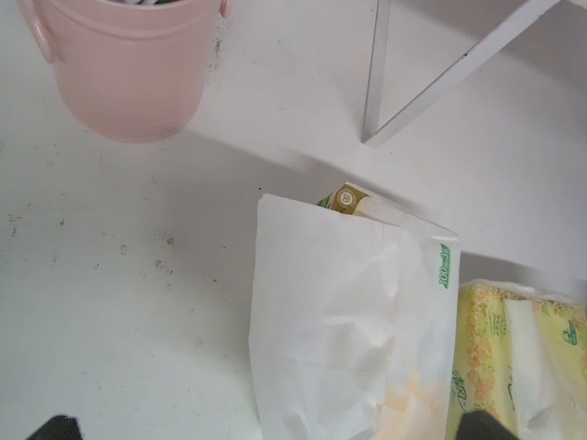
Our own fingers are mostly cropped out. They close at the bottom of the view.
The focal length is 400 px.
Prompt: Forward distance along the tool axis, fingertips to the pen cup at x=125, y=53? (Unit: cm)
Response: In the gripper's forward direction, the gap from the tips to the pen cup at x=125, y=53 measures 12.1 centimetres.

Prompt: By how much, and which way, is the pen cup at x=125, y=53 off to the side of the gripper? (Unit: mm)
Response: The sideways correction needed to align the end effector with the pen cup at x=125, y=53 is 65 millimetres left.

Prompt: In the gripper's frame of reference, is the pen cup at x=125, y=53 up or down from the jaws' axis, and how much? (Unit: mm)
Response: For the arm to point straight at the pen cup at x=125, y=53, its up/down shift in the end effector's frame is 67 millimetres up.

